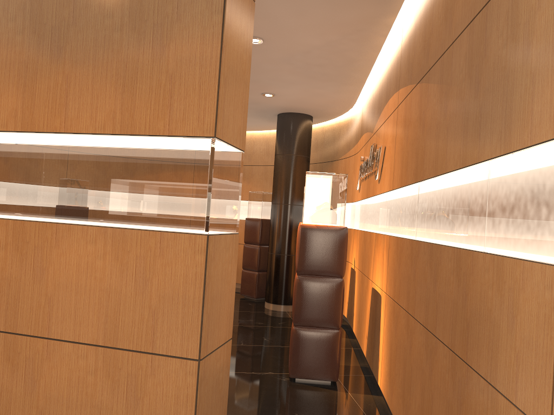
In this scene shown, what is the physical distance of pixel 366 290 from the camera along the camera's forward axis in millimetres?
5416

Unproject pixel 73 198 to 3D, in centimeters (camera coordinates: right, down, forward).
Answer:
(-90, -4, 213)

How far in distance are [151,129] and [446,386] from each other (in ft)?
6.26

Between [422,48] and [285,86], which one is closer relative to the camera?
[422,48]

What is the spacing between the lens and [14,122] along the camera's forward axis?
2212mm

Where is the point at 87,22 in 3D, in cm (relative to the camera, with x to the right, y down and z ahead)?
(-85, -83, 214)

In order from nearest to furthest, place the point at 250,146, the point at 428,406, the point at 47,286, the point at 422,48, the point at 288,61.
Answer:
the point at 47,286 → the point at 428,406 → the point at 422,48 → the point at 288,61 → the point at 250,146

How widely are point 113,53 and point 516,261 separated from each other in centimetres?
185

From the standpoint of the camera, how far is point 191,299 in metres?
1.98

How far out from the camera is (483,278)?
205 cm

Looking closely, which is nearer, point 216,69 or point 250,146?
point 216,69

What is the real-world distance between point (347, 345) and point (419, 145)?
136 inches

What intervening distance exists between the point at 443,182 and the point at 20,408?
2.42 metres

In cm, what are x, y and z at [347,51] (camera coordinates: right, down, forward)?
(73, -162, 498)

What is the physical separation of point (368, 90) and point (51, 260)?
517cm

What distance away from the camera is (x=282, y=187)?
8001mm

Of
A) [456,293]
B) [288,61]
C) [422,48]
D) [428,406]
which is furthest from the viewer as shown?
[288,61]

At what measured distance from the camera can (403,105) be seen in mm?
4026

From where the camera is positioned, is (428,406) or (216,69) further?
(428,406)

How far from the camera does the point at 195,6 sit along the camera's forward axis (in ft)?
6.63

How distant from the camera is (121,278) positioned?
2056 millimetres

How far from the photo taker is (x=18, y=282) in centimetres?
217

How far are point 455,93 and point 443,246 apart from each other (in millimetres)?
840
